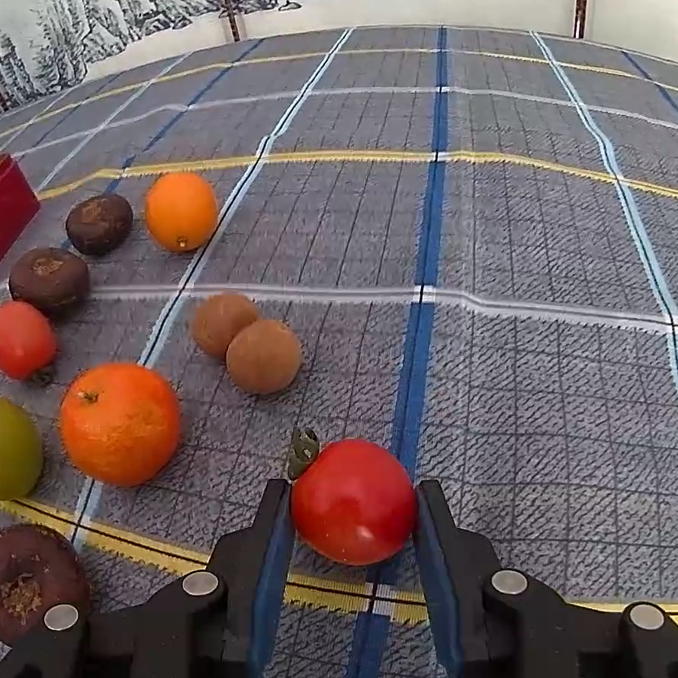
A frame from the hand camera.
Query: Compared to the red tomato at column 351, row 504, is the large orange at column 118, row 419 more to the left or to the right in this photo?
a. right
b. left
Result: b.
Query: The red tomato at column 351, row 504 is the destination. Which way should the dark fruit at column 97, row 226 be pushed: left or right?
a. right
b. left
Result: a.
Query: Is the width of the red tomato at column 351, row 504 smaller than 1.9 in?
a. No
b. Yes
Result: b.
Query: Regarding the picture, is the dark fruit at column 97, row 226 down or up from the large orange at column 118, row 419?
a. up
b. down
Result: a.
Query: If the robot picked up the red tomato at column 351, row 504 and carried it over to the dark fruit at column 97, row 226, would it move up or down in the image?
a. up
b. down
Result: a.
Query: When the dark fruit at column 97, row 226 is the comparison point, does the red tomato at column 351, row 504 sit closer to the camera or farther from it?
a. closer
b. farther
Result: a.
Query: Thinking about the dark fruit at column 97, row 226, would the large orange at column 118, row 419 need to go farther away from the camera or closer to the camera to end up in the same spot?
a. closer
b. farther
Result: b.
